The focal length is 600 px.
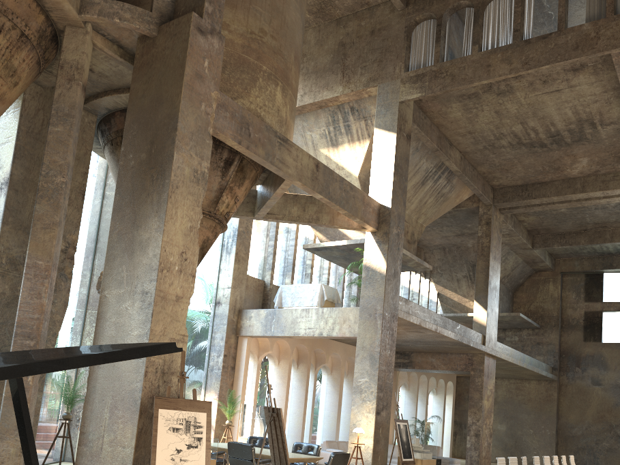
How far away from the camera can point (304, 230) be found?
58.3 m

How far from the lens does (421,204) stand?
1906 centimetres

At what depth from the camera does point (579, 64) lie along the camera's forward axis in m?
13.6

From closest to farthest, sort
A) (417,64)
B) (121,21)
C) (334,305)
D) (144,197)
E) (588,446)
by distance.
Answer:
(144,197), (121,21), (417,64), (334,305), (588,446)

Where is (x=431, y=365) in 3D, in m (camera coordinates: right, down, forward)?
(4.07, 4.42, 19.72)

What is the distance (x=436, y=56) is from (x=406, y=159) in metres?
2.32

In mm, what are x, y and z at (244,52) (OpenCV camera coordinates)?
(-1119, -3015, 10716)

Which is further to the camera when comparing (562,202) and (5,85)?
(562,202)

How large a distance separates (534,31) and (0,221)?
16.6 metres

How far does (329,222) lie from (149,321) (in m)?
7.18

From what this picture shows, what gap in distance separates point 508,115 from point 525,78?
168cm

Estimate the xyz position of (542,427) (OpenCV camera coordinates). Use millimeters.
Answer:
(10208, 8520, 25544)

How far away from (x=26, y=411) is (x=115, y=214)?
25.2 feet

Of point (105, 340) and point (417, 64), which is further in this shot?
point (417, 64)

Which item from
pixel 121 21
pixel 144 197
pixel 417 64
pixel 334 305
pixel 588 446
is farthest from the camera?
pixel 588 446

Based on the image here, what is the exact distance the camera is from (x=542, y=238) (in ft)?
80.2

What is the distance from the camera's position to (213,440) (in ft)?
193

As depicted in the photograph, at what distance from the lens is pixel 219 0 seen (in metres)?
8.66

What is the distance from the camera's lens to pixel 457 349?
60.5 ft

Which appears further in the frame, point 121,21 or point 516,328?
point 516,328

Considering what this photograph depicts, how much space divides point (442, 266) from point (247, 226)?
39.6 feet

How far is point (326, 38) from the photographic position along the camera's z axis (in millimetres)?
16450

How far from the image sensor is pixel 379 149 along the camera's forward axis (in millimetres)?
14435
